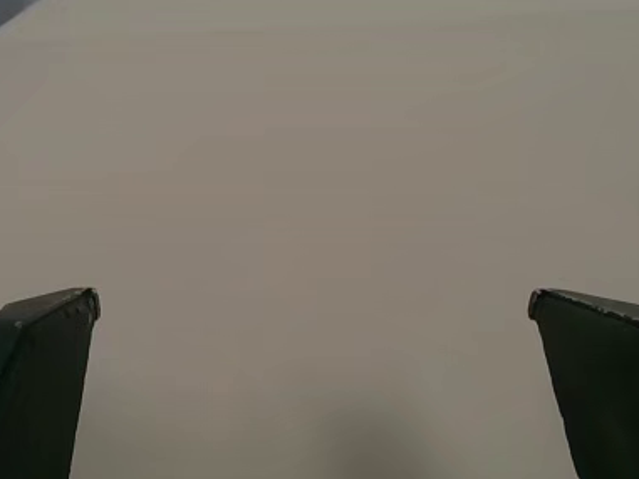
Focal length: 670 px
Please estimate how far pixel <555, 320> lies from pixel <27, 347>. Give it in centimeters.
7.3
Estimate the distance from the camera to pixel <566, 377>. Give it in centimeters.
9.6
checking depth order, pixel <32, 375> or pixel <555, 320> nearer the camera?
pixel <32, 375>
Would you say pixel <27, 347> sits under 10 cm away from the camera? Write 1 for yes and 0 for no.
1
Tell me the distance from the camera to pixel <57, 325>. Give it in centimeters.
8.2
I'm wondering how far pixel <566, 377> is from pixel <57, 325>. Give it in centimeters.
7.0
